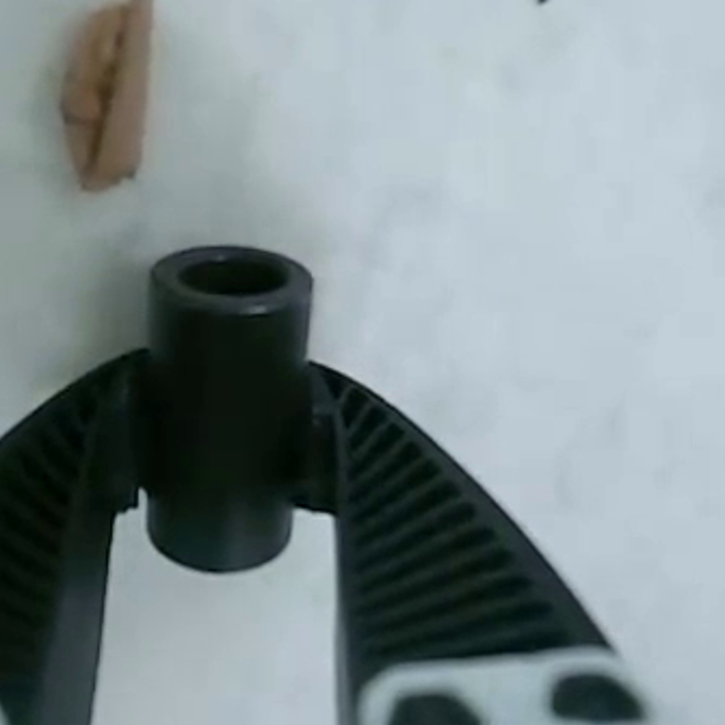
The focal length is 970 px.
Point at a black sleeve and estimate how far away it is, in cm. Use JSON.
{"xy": [228, 312], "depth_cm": 10.5}
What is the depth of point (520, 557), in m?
0.093
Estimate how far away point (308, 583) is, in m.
0.138
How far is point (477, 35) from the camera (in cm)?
11.1
